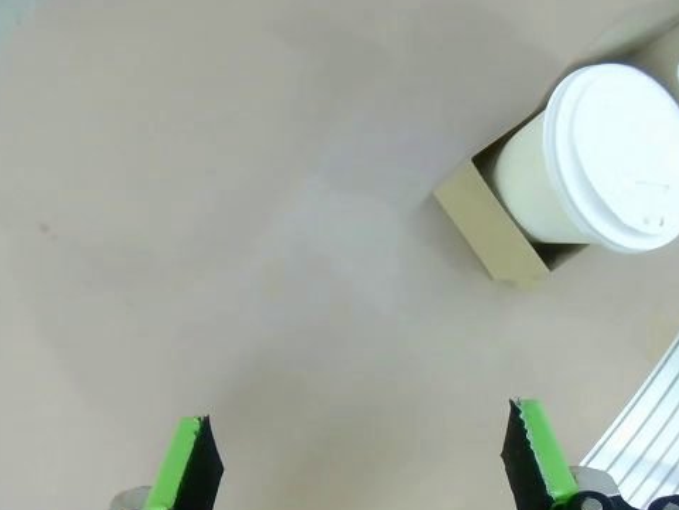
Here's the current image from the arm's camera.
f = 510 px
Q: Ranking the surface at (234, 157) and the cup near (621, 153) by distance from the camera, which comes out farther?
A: the surface at (234, 157)
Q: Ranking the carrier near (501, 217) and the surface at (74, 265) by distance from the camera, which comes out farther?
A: the surface at (74, 265)
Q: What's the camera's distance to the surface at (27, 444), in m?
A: around 0.335 metres
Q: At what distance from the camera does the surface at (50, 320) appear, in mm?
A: around 346 millimetres
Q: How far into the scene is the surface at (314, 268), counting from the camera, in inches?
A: around 14.3 inches
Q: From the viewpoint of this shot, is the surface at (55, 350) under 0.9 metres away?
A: yes
